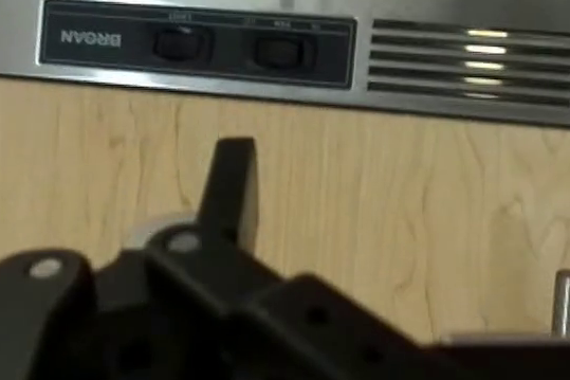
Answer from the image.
With the gripper opened to 1.5 cm, will the black switch panel fit between the fingers?
No.
Figure out the length of the black switch panel. Give it in centimetres. Leave out the unit.
14.3
Please tell me the depth of the black switch panel as seen from the camera. Give it in centimetres. Leave out the unit.
33.4
